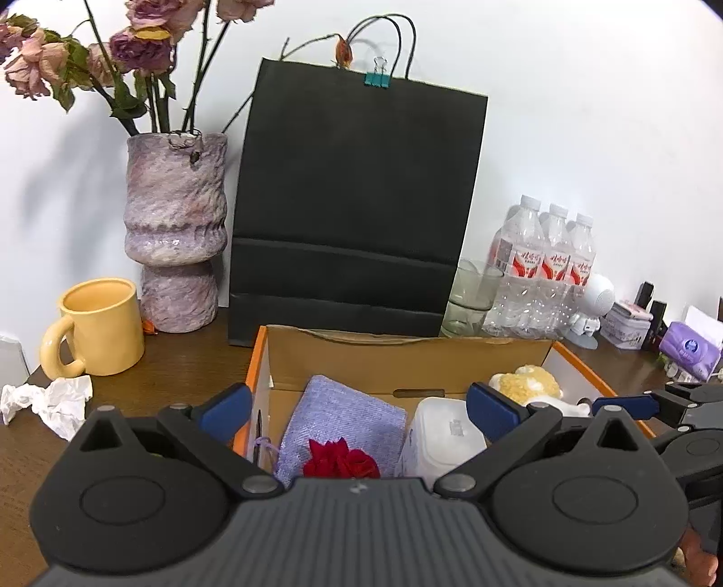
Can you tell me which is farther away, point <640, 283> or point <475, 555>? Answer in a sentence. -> Checking point <640, 283> against point <475, 555>, the farther from the camera turns out to be point <640, 283>.
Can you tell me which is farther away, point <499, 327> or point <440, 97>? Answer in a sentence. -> Checking point <499, 327> against point <440, 97>, the farther from the camera turns out to be point <499, 327>.
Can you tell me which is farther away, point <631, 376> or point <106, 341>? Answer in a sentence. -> Checking point <631, 376> against point <106, 341>, the farther from the camera turns out to be point <631, 376>.
